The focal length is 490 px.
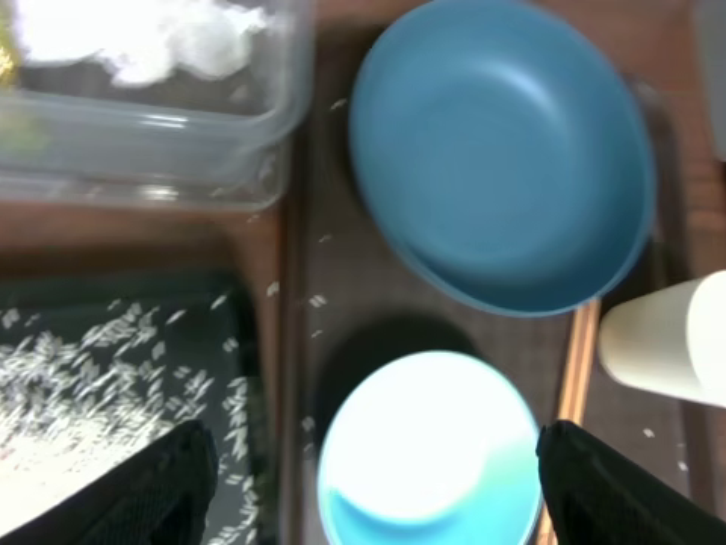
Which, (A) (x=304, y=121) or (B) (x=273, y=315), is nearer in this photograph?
(B) (x=273, y=315)

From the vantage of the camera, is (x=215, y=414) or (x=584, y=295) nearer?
(x=215, y=414)

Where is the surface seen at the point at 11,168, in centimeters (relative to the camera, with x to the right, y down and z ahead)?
(-18.1, -5.3, 25.5)

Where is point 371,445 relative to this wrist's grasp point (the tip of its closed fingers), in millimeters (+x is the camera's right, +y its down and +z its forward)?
(3, 65, 183)

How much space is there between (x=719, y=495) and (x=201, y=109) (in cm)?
43.5

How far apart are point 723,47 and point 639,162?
188 mm

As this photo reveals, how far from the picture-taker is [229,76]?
0.29m

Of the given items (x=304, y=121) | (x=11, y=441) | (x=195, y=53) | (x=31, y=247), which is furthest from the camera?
(x=304, y=121)

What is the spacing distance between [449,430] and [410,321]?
0.07 m

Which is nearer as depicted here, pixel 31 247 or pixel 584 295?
pixel 31 247

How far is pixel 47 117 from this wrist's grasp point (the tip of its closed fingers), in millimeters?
195

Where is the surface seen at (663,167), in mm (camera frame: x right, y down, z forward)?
(240, -84, 383)

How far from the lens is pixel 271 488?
0.869 ft

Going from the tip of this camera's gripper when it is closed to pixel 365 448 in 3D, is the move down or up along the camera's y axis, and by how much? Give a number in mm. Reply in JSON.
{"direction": "down", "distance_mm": 66}

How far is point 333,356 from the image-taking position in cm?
28.6

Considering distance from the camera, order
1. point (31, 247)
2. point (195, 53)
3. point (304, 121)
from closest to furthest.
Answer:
point (31, 247) < point (195, 53) < point (304, 121)

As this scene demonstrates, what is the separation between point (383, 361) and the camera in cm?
29.4

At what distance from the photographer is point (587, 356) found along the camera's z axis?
13.01 inches

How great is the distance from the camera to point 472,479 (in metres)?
0.29

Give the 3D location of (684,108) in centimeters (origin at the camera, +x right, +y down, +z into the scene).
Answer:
(27.3, -13.9, 40.6)

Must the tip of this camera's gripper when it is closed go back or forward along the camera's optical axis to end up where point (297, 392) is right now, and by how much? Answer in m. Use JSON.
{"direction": "forward", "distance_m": 0.182}

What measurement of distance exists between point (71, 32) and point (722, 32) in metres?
0.48

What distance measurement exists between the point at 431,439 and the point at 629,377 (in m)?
0.14

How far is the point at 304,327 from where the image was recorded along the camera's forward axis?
0.934ft

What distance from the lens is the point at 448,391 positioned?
29.2cm

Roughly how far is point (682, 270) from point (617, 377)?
0.367 ft

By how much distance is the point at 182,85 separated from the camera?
11.19 inches
